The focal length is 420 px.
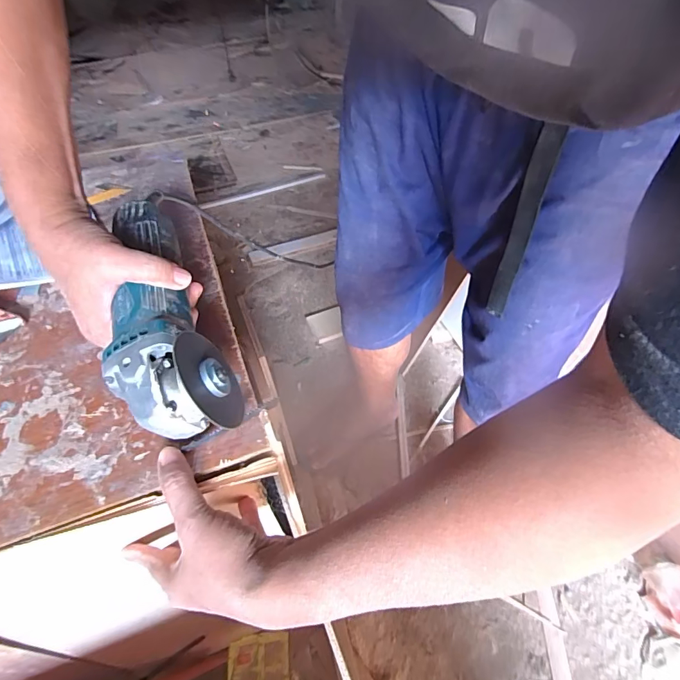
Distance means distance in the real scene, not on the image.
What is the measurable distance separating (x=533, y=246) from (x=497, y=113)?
13.3 cm

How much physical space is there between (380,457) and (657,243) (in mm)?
856

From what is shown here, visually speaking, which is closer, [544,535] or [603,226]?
[544,535]

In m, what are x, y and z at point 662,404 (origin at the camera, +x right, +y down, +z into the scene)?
(0.117, 0.024, 0.154)

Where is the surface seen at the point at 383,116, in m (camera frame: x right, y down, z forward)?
(0.047, -0.241, 0.477)

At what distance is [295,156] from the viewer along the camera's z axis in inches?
74.23

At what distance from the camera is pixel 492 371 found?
542mm

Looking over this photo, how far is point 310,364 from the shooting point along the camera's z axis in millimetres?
1141

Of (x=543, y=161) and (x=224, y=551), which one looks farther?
(x=543, y=161)

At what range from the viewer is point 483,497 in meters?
0.189

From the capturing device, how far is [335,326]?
121.9 cm

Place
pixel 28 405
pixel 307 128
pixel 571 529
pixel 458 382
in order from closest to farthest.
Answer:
pixel 571 529 → pixel 28 405 → pixel 458 382 → pixel 307 128

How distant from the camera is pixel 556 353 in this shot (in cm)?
51.0

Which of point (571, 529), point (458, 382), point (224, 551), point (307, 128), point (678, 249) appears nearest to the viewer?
point (678, 249)

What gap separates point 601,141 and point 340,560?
0.406 metres

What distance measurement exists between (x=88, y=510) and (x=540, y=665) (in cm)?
75.9

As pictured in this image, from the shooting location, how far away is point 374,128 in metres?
0.487

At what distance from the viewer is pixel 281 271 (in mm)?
1387

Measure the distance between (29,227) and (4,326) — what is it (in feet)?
0.467

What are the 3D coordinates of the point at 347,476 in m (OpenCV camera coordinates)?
(0.016, 0.300, 0.908)

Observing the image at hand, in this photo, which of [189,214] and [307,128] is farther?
[307,128]

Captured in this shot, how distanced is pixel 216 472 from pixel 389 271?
1.220 feet

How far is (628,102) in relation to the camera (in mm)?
238
